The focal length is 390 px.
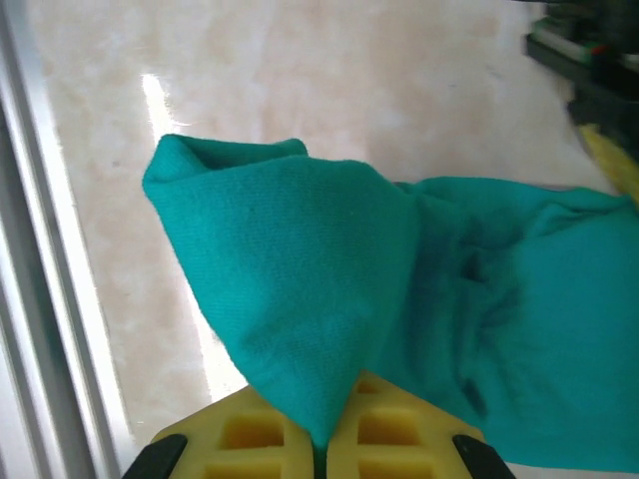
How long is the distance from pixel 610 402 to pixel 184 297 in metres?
0.23

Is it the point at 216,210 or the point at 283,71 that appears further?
the point at 283,71

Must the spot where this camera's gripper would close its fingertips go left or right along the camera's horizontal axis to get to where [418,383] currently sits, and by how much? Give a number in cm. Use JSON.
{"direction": "right", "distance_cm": 4.8}

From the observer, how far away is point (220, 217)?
0.198 feet

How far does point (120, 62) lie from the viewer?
0.693 ft

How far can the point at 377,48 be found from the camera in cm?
19.9

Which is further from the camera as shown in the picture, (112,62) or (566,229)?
(112,62)

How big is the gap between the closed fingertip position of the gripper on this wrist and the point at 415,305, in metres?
0.11

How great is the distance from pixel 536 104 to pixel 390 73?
0.07m

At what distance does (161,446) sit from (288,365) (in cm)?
2.3

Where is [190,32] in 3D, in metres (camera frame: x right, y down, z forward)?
(-0.069, -0.112, 0.207)

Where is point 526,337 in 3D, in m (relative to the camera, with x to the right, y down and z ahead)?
(0.103, 0.047, 0.195)

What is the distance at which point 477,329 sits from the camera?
197 mm

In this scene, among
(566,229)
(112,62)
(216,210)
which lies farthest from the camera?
(112,62)

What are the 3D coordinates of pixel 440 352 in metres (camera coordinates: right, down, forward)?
(0.059, 0.053, 0.192)

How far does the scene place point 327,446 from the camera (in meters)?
0.06

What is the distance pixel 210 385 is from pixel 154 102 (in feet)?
0.53

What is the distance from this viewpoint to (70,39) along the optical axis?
0.21 metres

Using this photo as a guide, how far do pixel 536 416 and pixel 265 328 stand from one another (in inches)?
7.40

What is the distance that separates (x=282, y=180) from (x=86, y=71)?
0.21 metres

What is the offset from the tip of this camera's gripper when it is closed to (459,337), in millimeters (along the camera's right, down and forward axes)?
(69, 12, 102)

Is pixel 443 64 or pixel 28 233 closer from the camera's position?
pixel 443 64

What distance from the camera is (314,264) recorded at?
0.07 metres

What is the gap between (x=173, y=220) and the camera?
0.06 meters

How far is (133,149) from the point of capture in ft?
0.70

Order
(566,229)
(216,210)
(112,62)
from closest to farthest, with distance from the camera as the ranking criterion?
(216,210)
(566,229)
(112,62)

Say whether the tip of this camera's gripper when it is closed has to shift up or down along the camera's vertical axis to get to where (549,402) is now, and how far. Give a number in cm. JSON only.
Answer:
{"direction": "down", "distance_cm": 4.3}
